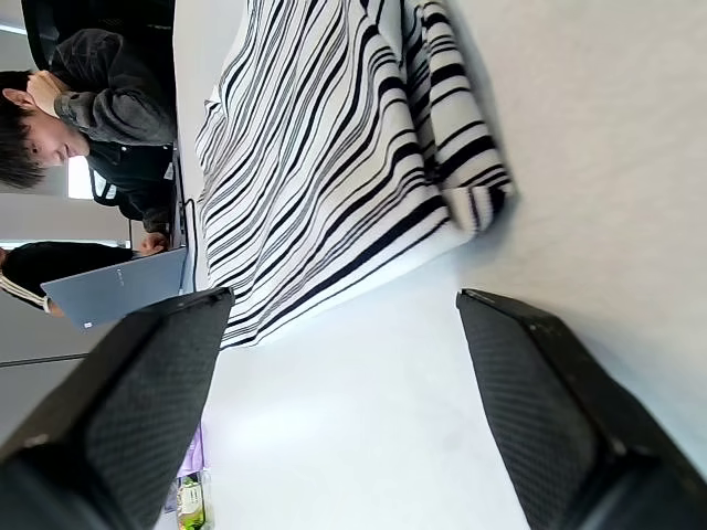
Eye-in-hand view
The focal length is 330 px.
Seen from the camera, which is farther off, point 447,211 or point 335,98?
Point 335,98 is further.

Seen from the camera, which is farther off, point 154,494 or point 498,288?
Point 498,288 is further.

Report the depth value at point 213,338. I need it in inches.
Estimated at 3.5 in.

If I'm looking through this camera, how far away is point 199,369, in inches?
The camera is 3.2 in from point 199,369.

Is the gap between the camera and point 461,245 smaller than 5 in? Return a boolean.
True

